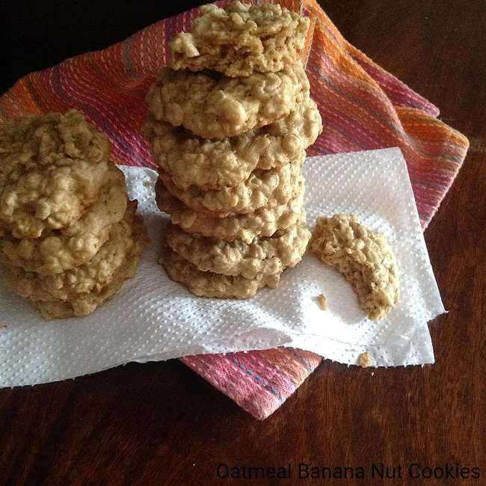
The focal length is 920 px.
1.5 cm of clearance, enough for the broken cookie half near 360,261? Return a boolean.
False
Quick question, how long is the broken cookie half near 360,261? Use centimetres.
About 5.9 cm.
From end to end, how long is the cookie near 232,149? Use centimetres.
About 7.2 cm.
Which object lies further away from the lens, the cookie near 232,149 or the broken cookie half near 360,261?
The broken cookie half.
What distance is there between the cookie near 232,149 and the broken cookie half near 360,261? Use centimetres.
About 10.8 cm.
